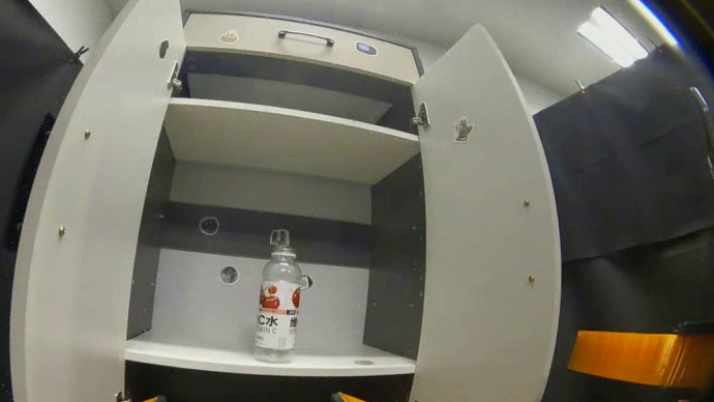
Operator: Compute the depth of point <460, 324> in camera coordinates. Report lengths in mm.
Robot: 419 millimeters
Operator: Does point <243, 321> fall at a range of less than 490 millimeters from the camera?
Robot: no
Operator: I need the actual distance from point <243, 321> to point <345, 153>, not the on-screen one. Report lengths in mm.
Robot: 440 millimeters
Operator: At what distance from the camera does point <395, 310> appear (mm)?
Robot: 608 millimeters
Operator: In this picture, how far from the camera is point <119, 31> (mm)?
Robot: 213 millimeters
